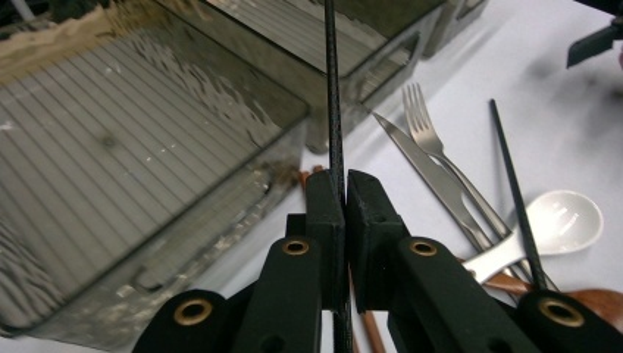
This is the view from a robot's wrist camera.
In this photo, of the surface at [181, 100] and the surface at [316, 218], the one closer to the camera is the surface at [316, 218].
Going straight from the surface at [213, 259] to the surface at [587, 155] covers 32.9 cm.
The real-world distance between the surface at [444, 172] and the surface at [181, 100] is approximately 22.4 cm.
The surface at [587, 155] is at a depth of 28.6 cm.
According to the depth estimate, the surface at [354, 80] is 20.2 cm from the camera.
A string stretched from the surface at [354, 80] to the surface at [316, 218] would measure 14.4 cm.
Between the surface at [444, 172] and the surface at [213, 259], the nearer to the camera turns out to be the surface at [213, 259].
